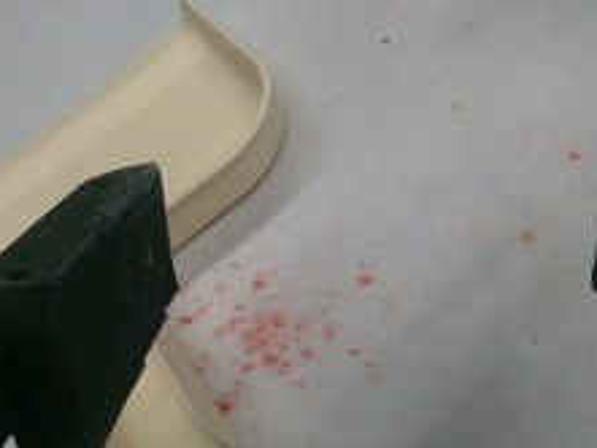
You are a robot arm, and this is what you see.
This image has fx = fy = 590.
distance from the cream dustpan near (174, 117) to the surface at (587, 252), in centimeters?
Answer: About 15.3 cm.
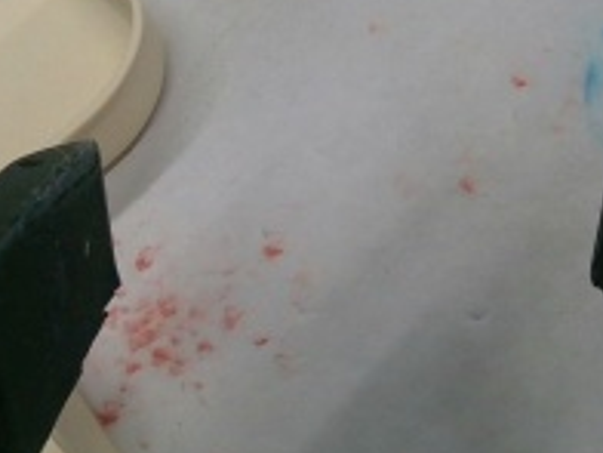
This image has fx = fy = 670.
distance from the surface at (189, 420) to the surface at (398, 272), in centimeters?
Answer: About 5.4 cm.
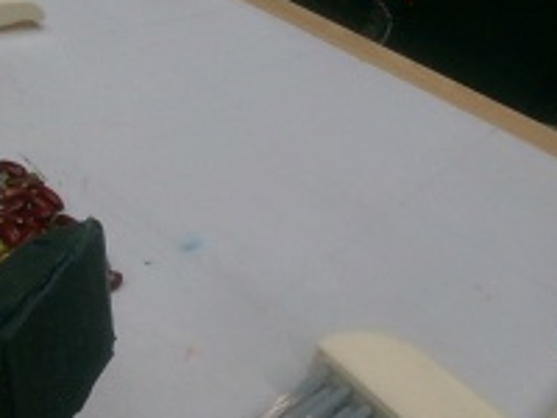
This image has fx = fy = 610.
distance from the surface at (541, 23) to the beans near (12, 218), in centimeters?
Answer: About 167.3 cm.
